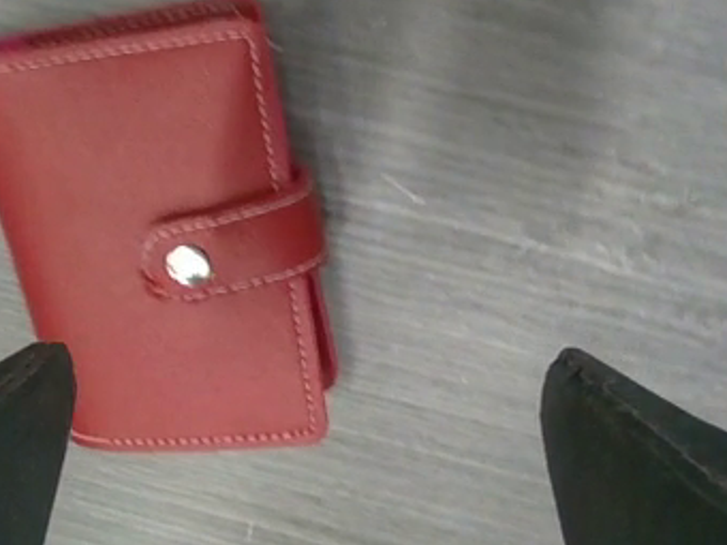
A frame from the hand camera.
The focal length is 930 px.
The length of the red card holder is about 107 millimeters.
